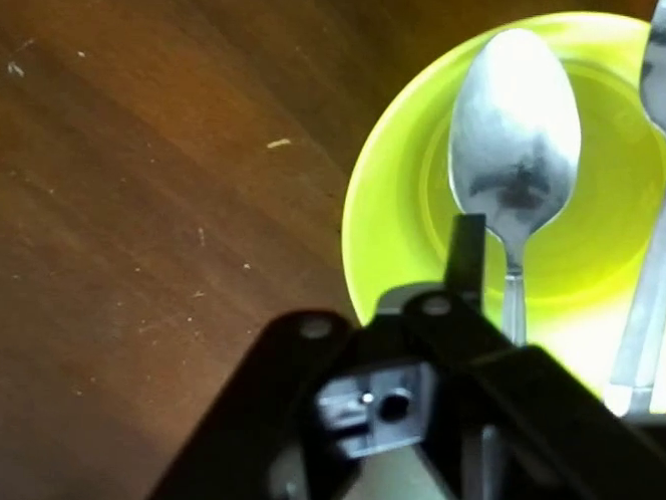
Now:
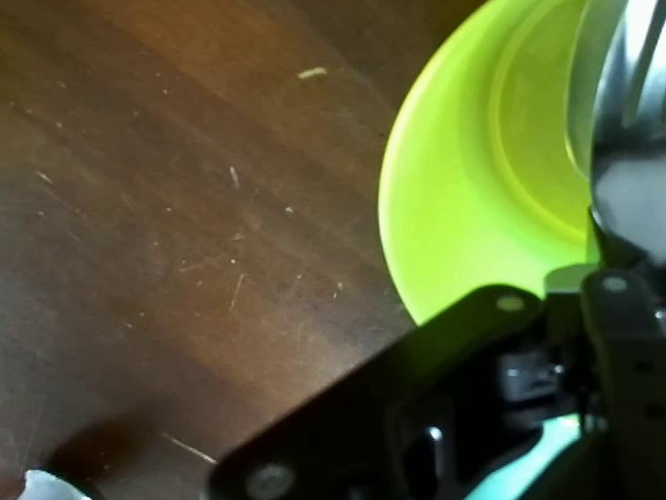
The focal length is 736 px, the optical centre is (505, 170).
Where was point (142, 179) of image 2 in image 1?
[118, 240]
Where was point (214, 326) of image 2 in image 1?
[162, 390]
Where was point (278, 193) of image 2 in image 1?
[238, 251]
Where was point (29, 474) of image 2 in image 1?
out of view
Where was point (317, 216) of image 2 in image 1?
[270, 272]
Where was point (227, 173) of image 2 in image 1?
[195, 233]
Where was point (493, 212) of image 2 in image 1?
[422, 259]
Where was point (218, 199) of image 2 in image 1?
[184, 258]
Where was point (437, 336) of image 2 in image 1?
on the gripper
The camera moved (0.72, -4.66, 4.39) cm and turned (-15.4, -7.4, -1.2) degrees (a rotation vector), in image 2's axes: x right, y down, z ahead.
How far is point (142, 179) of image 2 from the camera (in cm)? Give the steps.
Same point in image 1: (118, 240)
Lens distortion: small
With the camera's turn undone = (118, 240) rotated by (15.4, 7.4, 1.2) degrees = (230, 35)
Shift in y = 35 - 179 = -144 px
Pixels from centre = 35 - 170 = -135 px
Depth = (focal length * move down - pixels from centre * move ahead) / shift = (736 * (-4.66) - (-135) * 4.39) / (-144) = (-3429.76 - (-592.65)) / (-144) = -2837.11 / (-144) = 19.7 cm
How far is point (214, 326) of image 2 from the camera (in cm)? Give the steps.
Same point in image 1: (162, 390)
Lens distortion: small
With the camera's turn undone = (162, 390) rotated by (15.4, 7.4, 1.2) degrees = (281, 175)
Shift in y = 175 - 326 = -151 px
Pixels from centre = 175 - 170 = 5 px
Depth = (focal length * move down - pixels from centre * move ahead) / shift = (736 * (-4.66) - 5 * 4.39) / (-151) = (-3429.76 - 21.95) / (-151) = -3451.71 / (-151) = 22.9 cm
